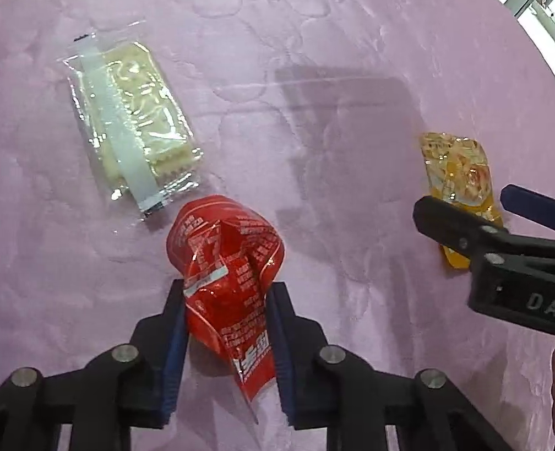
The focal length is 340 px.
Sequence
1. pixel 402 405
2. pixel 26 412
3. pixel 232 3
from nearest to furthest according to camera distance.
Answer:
pixel 26 412
pixel 402 405
pixel 232 3

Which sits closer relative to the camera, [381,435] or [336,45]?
[381,435]

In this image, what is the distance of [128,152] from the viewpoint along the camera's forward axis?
0.470ft

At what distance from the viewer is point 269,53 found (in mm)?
191

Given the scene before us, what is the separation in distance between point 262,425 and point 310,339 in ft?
0.251

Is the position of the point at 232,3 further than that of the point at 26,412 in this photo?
Yes

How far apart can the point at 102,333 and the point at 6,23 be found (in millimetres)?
219

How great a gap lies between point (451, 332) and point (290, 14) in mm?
234

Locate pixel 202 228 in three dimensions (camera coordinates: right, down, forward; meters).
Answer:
(-0.026, 0.001, 0.117)

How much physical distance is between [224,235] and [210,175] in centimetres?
5.0

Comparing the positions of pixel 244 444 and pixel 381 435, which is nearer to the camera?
pixel 381 435

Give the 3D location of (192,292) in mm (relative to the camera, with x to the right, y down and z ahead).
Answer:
(-27, 22, 106)

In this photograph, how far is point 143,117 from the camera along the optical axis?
0.143 m

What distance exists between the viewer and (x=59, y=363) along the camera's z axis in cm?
11.6

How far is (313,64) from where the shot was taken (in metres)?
0.198

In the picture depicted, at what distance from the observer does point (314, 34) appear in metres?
0.207

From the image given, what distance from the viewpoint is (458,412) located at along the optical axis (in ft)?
0.197

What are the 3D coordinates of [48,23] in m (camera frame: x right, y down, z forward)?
(-0.147, -0.134, 0.154)

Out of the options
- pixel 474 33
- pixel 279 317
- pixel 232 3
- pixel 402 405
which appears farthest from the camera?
pixel 474 33

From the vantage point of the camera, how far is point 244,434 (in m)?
0.131

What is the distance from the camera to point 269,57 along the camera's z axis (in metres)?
0.189

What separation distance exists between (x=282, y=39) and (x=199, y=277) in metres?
0.167

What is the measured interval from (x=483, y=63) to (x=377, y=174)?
222 millimetres
